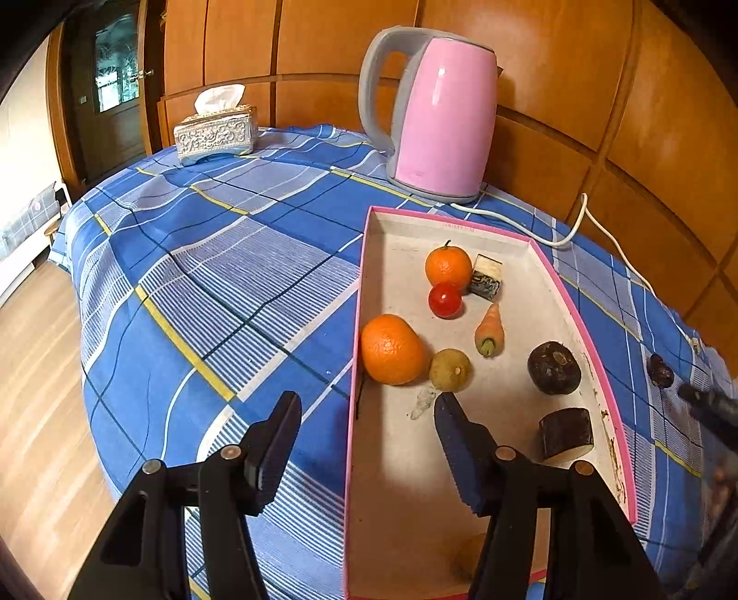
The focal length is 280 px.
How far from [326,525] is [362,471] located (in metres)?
0.04

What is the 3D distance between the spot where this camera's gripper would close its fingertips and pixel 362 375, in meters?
0.03

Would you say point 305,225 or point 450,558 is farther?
point 305,225

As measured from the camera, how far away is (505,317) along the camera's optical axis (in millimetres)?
222

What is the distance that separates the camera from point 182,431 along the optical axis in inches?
5.66

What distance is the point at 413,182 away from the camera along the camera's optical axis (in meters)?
0.34

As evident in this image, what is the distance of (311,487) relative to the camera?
5.02 inches

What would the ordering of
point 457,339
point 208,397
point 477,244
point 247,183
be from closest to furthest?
point 208,397 < point 457,339 < point 477,244 < point 247,183

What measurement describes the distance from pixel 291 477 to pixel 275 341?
0.09 m

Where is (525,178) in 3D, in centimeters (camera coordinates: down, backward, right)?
(-26.3, -41.4, 29.2)

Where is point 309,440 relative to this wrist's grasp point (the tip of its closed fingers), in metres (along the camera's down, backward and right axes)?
(0.030, -0.012, -0.031)

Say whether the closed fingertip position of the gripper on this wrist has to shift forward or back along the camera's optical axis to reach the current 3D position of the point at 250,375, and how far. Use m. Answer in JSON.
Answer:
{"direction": "forward", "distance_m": 0.034}

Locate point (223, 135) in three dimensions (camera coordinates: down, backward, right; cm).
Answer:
(-36.3, -41.4, -28.2)

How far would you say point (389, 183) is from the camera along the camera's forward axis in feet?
1.22

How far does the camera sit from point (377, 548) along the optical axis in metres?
0.11

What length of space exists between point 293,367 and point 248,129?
51.2 centimetres

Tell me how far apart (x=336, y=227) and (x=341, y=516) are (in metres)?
0.26

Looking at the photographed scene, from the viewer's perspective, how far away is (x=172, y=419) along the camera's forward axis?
5.81 inches

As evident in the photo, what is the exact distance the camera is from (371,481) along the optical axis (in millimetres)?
131

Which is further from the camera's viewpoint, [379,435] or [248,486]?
[379,435]

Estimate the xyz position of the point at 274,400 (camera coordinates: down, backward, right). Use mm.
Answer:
(46, -155, -54)

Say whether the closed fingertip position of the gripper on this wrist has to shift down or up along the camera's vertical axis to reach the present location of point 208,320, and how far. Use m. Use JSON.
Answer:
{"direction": "up", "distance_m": 0.035}

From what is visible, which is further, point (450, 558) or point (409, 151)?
point (409, 151)

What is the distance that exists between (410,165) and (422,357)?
0.29 m

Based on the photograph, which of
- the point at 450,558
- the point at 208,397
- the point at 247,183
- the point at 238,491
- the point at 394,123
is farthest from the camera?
the point at 247,183

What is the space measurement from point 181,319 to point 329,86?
62.2 cm

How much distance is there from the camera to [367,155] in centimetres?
44.4
